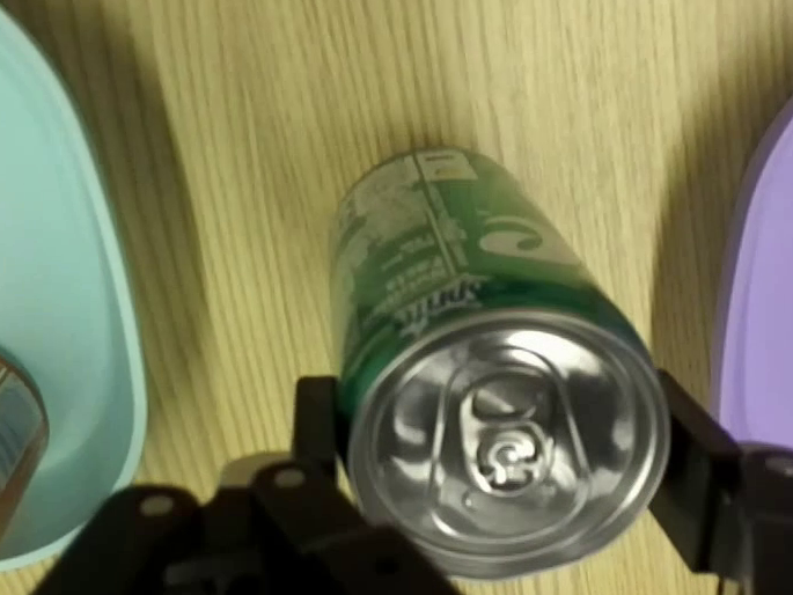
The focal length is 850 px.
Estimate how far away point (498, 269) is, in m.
0.149
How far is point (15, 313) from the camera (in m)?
0.257
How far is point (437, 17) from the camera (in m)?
0.230
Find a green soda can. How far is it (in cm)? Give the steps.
Pixel: (460, 258)
Endpoints: (337, 378), (644, 342)
Span in the image = √((644 - 337)² + (378 - 342)²) = 309 px
Actual span ≈ 5.2 cm
Distance from the camera = focal length × actual span / span in the image = 850 × 5.2 / 309 = 14.3 cm
